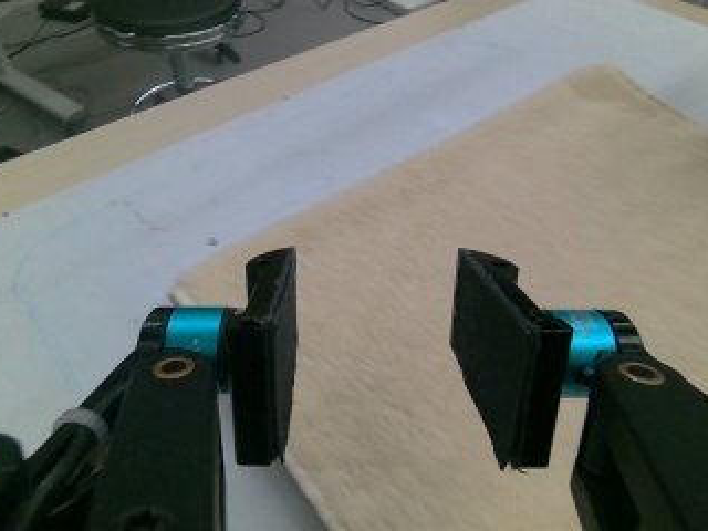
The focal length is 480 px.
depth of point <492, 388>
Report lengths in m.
0.088

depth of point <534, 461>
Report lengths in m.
0.078

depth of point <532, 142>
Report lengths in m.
0.335

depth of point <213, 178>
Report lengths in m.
0.292

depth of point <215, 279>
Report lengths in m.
0.241

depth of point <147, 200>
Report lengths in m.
0.275

